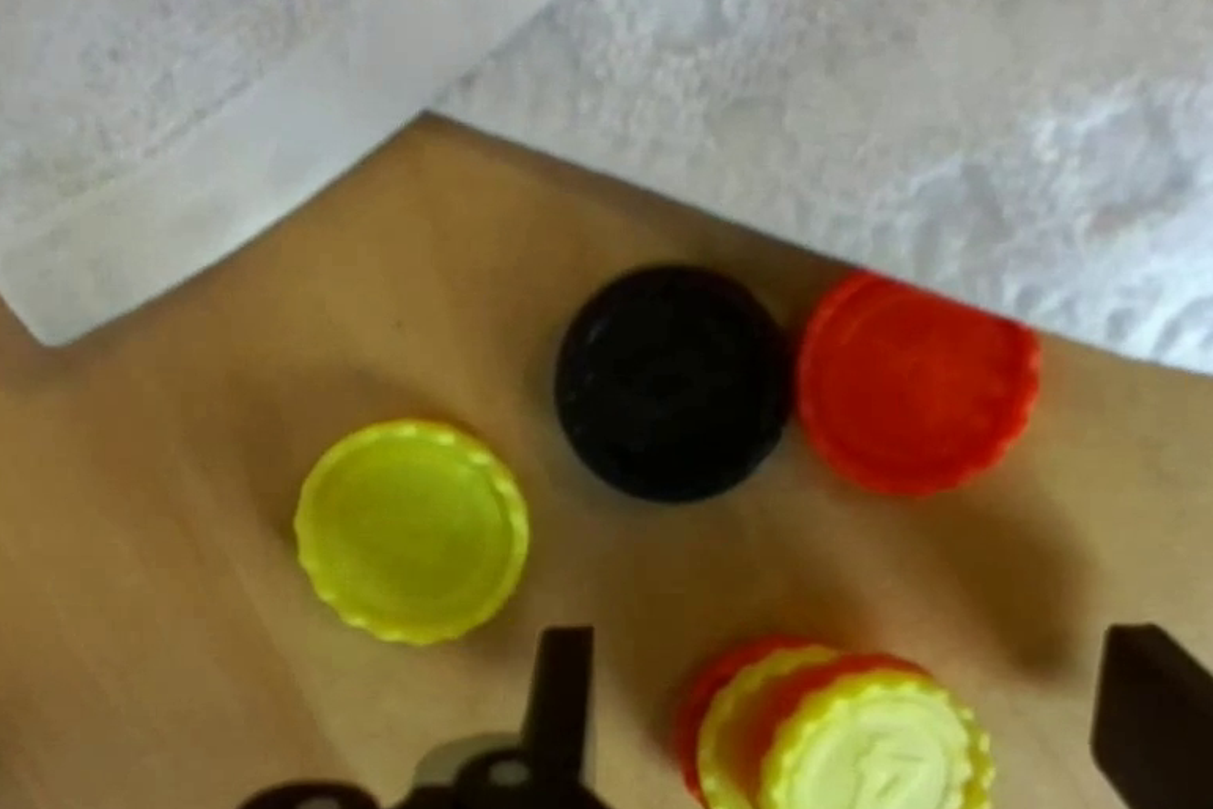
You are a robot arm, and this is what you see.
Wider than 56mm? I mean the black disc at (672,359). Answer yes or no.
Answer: no
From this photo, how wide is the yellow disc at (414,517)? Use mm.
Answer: 32mm
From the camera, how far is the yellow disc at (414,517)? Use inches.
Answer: 6in
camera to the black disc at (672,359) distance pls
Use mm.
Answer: 151mm
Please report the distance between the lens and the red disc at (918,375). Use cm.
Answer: 15cm
